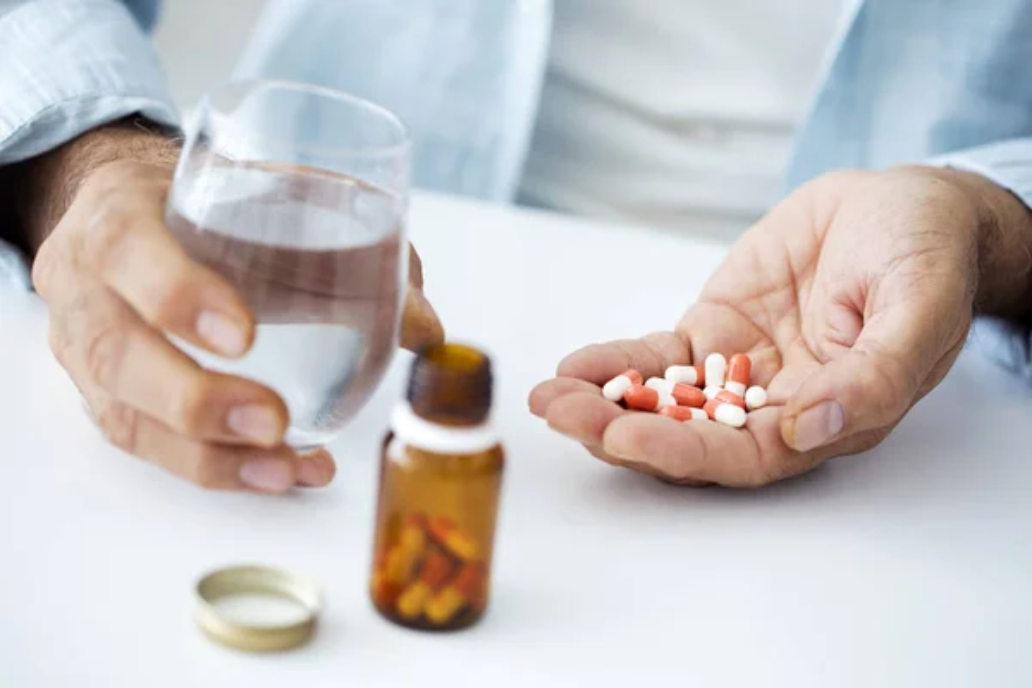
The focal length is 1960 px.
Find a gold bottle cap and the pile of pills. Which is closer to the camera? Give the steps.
Gold bottle cap: at (257, 589), depth ≈ 54.2 cm
Pile of pills: at (694, 391), depth ≈ 68.7 cm
Comparison: 54.2 < 68.7
Closer: gold bottle cap
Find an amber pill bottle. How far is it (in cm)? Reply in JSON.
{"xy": [439, 496], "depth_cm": 52.1}
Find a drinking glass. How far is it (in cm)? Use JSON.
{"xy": [301, 239], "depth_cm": 52.5}
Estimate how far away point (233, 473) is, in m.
0.564
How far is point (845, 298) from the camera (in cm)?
73.5
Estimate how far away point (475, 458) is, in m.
0.517
